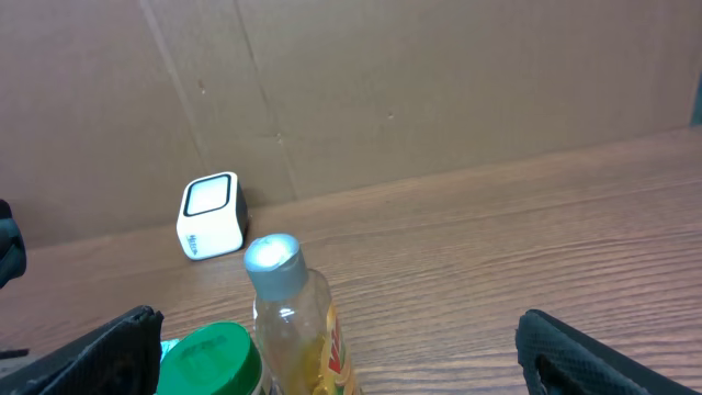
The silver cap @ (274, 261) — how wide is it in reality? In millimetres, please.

Maybe 29 mm.

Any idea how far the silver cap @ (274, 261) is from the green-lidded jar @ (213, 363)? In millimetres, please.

Estimated: 107 mm.

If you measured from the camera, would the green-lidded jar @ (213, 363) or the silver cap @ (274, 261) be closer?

The silver cap.

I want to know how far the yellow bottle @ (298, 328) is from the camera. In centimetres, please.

Approximately 19.3 cm.

